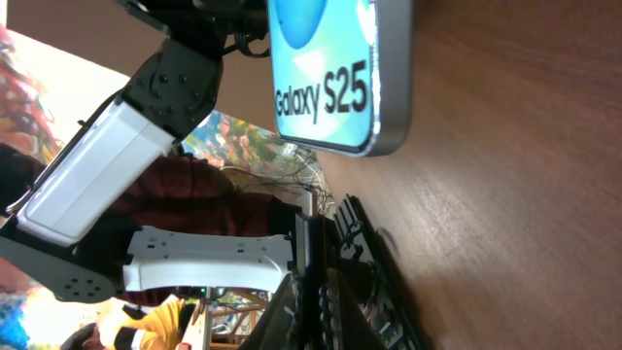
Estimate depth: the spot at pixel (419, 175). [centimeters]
49.1cm
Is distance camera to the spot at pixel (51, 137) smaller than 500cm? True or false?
true
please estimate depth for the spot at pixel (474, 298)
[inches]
13.9in
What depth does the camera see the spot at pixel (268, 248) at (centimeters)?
41.2cm
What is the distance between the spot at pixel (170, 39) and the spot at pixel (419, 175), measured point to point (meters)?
0.393m
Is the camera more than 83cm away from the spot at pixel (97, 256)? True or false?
false
